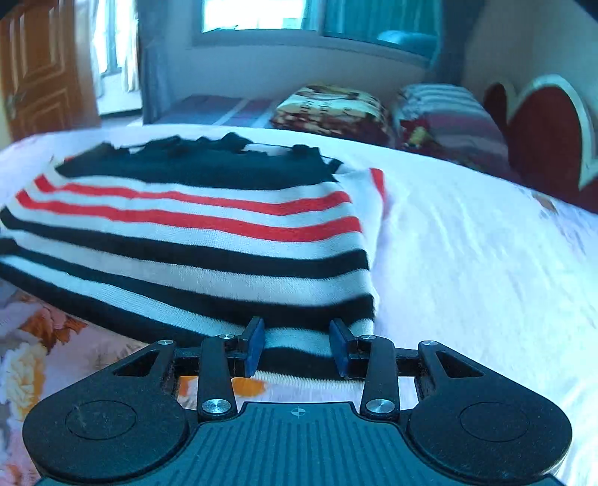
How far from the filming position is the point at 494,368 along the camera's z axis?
14.8 centimetres

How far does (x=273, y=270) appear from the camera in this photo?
18.1 centimetres

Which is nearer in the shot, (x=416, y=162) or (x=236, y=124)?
(x=416, y=162)

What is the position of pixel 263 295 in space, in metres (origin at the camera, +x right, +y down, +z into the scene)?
(-0.022, 0.022, 0.169)

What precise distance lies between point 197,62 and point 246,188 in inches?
70.55

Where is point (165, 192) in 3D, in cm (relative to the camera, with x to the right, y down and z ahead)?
(-12.7, -6.3, 23.7)

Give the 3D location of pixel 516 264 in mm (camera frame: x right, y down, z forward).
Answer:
(222, 5, 222)

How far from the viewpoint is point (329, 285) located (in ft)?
0.571

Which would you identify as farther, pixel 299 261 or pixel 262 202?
pixel 262 202

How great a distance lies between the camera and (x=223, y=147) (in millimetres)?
322

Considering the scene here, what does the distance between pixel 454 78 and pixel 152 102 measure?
1.951m

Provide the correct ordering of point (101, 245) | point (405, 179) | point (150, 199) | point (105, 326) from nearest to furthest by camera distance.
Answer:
point (105, 326), point (101, 245), point (150, 199), point (405, 179)

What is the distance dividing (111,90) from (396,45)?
352.7 cm

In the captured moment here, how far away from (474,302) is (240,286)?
0.176m

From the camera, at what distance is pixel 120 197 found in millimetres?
226

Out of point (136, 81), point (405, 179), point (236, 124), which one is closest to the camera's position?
point (405, 179)

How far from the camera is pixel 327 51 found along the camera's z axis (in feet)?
4.399

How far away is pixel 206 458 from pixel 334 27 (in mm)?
1963

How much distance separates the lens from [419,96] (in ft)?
3.791

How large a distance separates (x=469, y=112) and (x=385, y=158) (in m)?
1.009

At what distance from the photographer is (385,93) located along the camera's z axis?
1451 mm

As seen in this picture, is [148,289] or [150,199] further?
[150,199]

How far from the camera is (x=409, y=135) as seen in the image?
1.068 metres
